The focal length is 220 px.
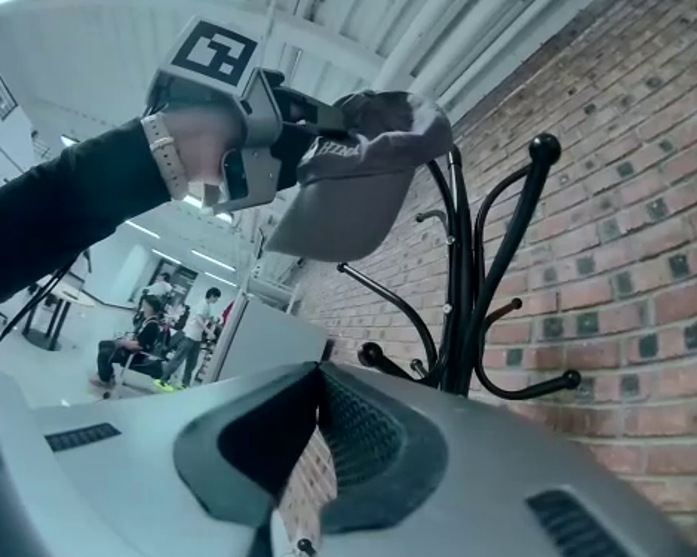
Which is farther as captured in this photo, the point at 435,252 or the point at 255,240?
the point at 255,240

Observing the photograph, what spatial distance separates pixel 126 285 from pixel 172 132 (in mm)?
6359

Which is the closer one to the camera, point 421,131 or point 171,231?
point 421,131

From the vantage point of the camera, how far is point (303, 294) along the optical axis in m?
2.488

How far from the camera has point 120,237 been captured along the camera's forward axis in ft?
12.615

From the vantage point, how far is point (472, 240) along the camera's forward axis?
11.55 inches

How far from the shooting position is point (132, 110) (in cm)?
135.3

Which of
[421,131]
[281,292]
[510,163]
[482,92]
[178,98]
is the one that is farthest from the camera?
[281,292]

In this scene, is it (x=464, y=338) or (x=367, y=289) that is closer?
(x=464, y=338)

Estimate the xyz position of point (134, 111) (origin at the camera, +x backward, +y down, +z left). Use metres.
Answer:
(-1.369, -1.752, 2.293)

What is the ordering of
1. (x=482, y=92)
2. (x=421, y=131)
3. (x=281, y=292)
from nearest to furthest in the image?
(x=421, y=131)
(x=482, y=92)
(x=281, y=292)

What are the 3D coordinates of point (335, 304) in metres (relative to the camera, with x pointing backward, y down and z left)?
(-1.504, 0.175, 0.083)

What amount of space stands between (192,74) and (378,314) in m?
0.997

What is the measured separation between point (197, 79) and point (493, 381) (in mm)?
686

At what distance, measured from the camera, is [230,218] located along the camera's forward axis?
2.428 m

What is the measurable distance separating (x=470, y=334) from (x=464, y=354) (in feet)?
0.083

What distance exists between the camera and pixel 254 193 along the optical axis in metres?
0.164

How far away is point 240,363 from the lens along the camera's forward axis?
1013 millimetres

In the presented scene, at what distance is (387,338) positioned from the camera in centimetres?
89.2

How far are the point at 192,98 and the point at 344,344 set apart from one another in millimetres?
1180

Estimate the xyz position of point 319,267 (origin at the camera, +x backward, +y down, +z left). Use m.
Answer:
(-2.267, -0.110, 0.293)

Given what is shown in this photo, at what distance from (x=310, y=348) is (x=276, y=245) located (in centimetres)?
111.9

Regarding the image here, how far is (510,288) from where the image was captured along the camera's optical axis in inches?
20.30
